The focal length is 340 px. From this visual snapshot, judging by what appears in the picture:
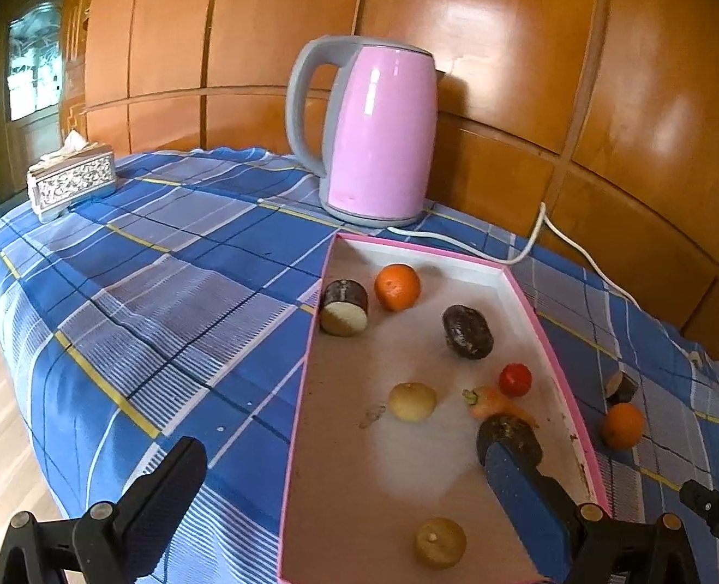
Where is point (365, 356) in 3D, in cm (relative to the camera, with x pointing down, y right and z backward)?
(4.5, 0.4, -23.4)

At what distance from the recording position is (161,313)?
23.9cm

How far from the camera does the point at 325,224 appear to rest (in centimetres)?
40.7

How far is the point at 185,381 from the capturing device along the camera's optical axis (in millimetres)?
191

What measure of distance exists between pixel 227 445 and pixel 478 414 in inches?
6.05

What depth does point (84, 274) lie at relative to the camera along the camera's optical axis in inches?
10.68

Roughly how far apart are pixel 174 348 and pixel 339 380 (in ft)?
0.40

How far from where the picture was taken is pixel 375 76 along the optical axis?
1.052ft

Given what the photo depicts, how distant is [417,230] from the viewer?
0.43 metres

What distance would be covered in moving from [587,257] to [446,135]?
0.29 m

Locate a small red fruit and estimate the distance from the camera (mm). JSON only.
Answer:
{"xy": [515, 380], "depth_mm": 214}

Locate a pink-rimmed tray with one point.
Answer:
[304,396]

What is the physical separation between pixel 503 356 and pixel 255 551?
0.23 meters

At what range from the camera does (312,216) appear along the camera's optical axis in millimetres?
421

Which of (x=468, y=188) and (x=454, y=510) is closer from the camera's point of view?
(x=454, y=510)

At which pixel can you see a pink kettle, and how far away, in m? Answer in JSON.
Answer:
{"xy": [375, 129], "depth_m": 0.354}

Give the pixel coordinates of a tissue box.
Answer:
[72,182]

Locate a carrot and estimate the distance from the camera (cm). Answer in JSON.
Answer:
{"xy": [489, 401], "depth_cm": 19.5}

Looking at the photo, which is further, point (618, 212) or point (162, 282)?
point (618, 212)

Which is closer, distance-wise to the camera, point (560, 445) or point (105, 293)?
point (560, 445)

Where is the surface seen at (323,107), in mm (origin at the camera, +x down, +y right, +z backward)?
(-348, -61, -557)

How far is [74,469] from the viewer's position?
14.1cm
